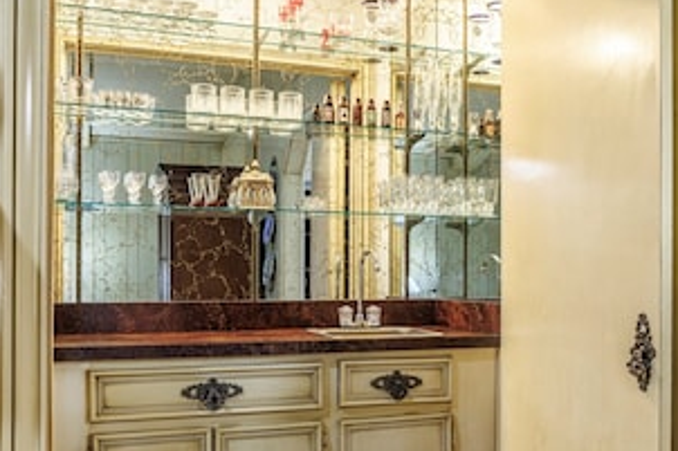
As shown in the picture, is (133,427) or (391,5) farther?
(391,5)

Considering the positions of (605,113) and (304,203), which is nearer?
(605,113)

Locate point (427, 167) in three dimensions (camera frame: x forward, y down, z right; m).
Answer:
(3.65, -0.25, 0.39)

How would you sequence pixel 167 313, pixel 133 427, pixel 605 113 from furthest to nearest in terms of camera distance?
1. pixel 167 313
2. pixel 133 427
3. pixel 605 113

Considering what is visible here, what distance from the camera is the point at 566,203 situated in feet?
7.10

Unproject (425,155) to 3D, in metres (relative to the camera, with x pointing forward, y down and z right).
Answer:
(3.63, -0.30, 0.38)

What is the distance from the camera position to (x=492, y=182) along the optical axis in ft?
11.1

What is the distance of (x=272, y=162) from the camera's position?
11.6 feet

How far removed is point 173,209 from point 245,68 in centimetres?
72

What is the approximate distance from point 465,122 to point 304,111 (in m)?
0.66

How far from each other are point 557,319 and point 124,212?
1.85 m

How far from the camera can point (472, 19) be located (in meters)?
3.55

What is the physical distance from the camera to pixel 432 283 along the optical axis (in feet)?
12.1

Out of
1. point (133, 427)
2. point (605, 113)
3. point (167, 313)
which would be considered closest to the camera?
point (605, 113)

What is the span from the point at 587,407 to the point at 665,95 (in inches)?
31.3

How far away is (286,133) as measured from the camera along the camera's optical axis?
352 centimetres

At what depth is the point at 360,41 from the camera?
11.2ft

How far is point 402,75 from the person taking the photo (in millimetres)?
3602

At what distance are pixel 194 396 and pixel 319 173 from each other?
1.34 meters

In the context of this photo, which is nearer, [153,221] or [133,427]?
[133,427]

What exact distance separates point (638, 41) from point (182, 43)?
80.7 inches

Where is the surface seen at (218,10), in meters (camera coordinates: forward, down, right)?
(3.56, -0.86, -0.47)

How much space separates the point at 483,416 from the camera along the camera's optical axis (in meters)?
2.76
